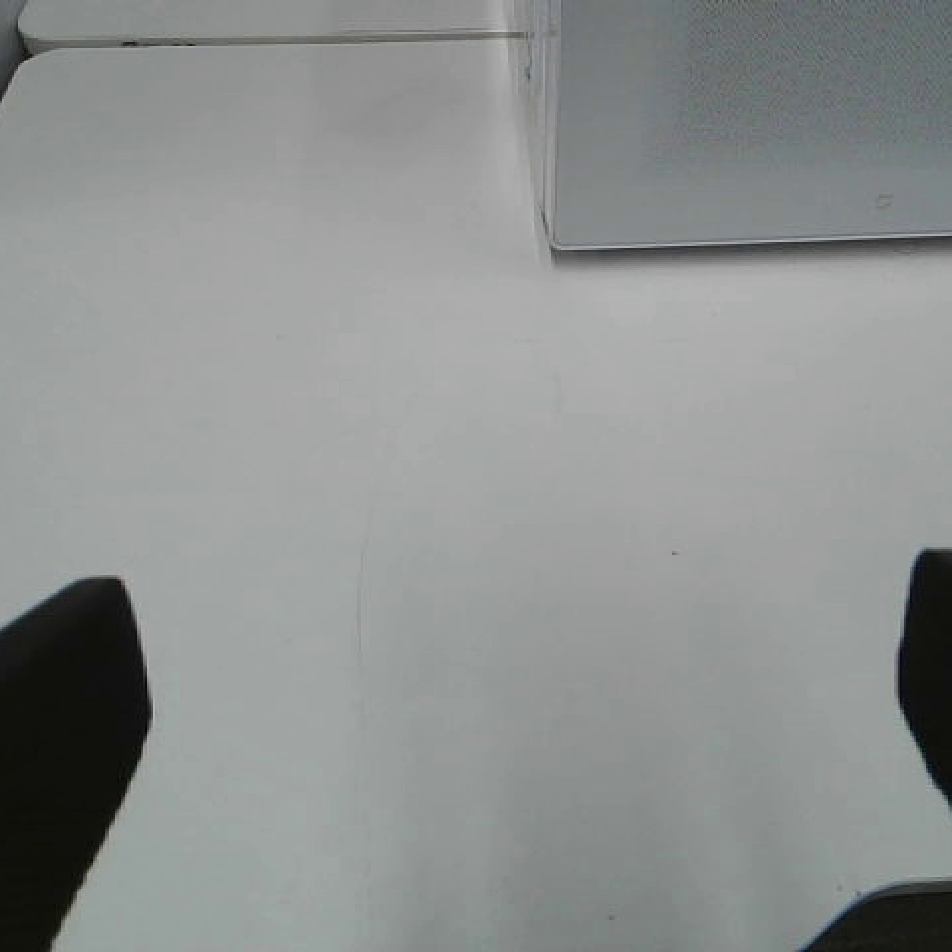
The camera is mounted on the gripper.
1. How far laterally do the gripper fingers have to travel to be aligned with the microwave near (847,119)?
For the microwave near (847,119): 16.2 cm to the right.
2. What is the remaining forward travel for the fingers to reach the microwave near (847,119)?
39.8 cm along the approach axis.
